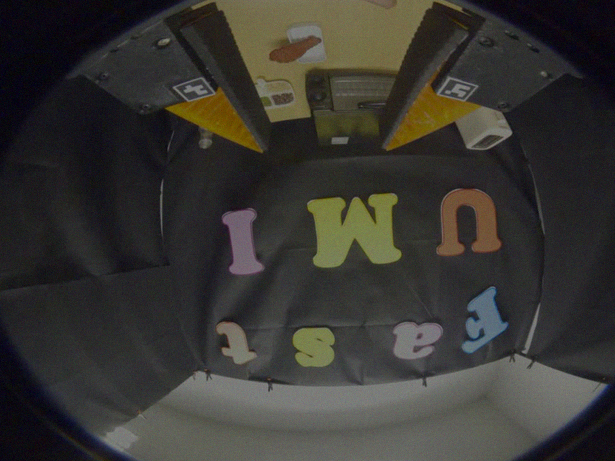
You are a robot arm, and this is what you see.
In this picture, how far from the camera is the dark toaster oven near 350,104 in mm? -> 437
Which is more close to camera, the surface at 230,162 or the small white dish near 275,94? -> small white dish near 275,94
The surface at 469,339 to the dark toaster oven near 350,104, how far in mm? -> 1214
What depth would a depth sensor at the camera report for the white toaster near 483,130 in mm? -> 520
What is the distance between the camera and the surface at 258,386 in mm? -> 966
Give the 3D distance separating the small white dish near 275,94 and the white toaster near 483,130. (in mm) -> 711
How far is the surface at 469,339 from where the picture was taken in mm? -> 766
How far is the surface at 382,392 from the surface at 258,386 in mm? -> 695
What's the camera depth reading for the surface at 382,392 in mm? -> 866
